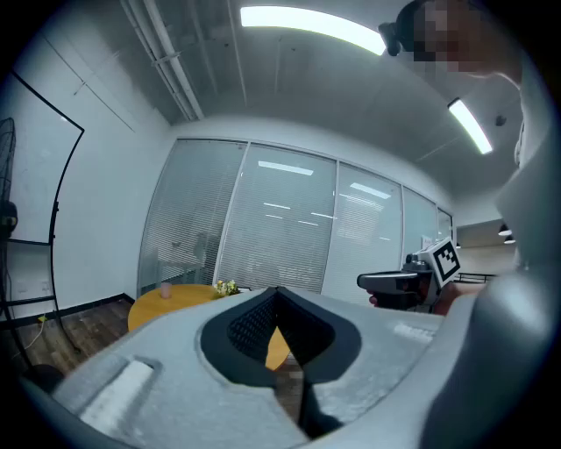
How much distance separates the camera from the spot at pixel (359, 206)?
I'd say 1.527 m.
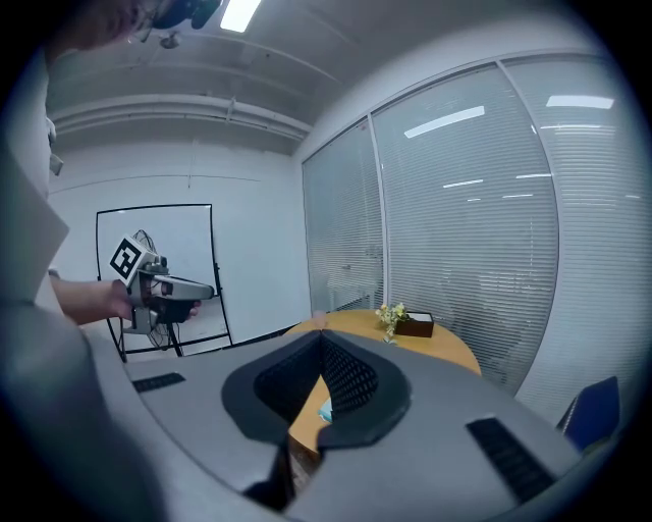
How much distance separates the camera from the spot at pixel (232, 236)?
I'd say 1.710 m.
